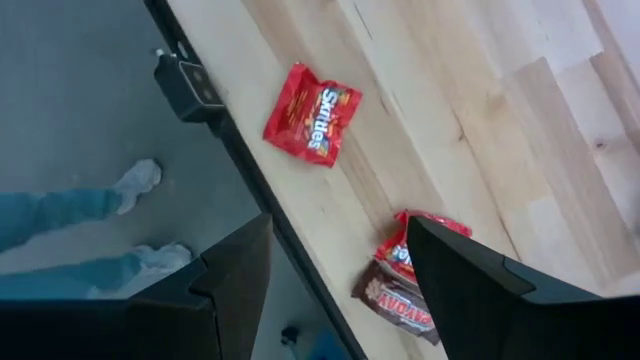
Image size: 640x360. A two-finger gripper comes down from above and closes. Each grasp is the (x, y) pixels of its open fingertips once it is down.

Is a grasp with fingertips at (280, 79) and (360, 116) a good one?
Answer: Yes

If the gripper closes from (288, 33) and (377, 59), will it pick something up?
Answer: No

